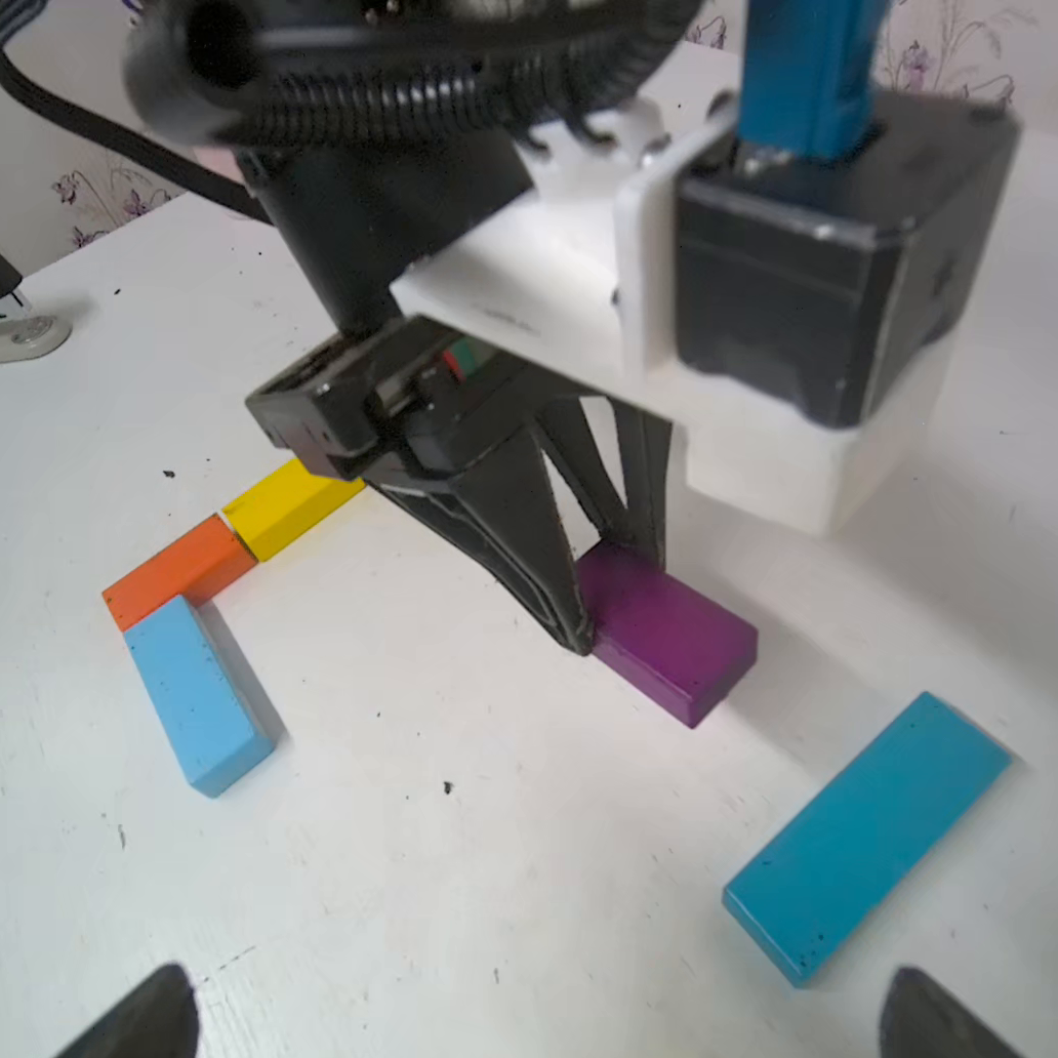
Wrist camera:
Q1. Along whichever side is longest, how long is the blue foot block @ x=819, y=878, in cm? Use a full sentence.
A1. In the real world, the longest dimension of the blue foot block @ x=819, y=878 is about 9.1 cm.

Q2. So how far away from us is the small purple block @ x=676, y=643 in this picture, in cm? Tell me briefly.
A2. The small purple block @ x=676, y=643 sits 20.1 cm from the camera.

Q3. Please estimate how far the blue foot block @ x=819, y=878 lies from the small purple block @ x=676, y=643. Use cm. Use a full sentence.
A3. Between the blue foot block @ x=819, y=878 and the small purple block @ x=676, y=643, the distance is 7.4 cm.

